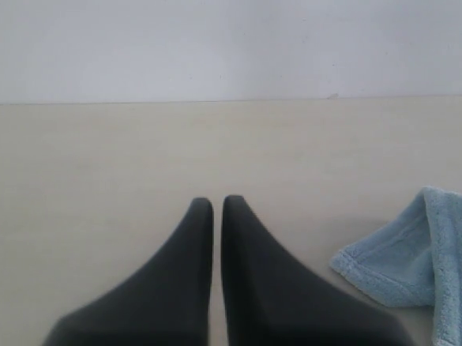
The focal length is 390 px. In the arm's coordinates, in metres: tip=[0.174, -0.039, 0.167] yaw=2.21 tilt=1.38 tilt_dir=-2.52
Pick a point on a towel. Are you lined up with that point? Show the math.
Towel: at (414, 263)
Where the gripper would land if it went straight down: below the picture
Error right in the picture ≈ 0.198 m
Error up in the picture ≈ 0.171 m
Picture right, in the arm's axes = (cos(yaw), sin(yaw)) = (cos(2.21), sin(2.21)) = (-0.597, 0.803)
Picture up, in the arm's axes = (-sin(yaw), cos(yaw)) = (-0.803, -0.597)
Move = error right × picture right + error up × picture up = 0.198 × (-0.597, 0.803) + 0.171 × (-0.803, -0.597) = (-0.256, 0.057) m
Goal = tip + move = (0.174, -0.039) + (-0.256, 0.057) = (-0.082, 0.018) m
Distance to move = √((-0.256)² + 0.057²) = 0.262 m
Lined up (within 0.02 m)? 0.262 ≥ 0.02, so no
